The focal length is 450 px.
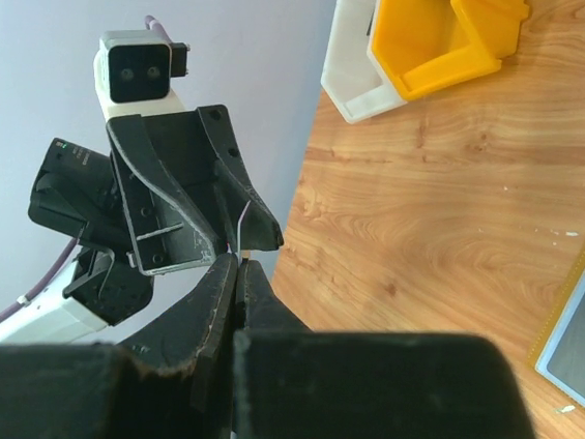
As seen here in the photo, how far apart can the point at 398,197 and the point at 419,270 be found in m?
0.10

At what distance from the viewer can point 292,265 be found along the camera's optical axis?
739 millimetres

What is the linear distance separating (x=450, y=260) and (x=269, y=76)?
52.3cm

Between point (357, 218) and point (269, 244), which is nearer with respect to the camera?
point (269, 244)

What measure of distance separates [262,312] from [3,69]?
2.531 feet

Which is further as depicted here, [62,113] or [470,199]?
[62,113]

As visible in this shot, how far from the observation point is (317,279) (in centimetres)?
64.5

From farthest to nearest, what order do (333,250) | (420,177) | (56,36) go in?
(56,36) → (333,250) → (420,177)

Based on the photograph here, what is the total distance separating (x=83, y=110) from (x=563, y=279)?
701 mm

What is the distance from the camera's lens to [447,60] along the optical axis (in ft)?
1.32

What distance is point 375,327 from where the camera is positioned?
49.4cm

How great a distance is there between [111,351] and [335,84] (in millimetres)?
566

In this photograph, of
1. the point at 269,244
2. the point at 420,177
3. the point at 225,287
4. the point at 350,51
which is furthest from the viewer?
the point at 350,51

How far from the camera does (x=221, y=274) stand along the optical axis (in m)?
0.12

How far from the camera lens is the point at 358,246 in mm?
560

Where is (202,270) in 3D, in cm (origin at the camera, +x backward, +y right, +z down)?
(-83.2, -17.1, 9.7)

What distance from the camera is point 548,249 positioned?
327 mm

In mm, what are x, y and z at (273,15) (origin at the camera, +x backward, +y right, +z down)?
(-787, -34, -366)

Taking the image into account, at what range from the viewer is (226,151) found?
0.28 metres

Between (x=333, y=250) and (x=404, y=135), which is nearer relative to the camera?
(x=404, y=135)

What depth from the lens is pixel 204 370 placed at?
6.1 cm

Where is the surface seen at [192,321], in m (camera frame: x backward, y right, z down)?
(-0.089, -0.020, 0.021)

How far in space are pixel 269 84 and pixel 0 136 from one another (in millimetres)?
462
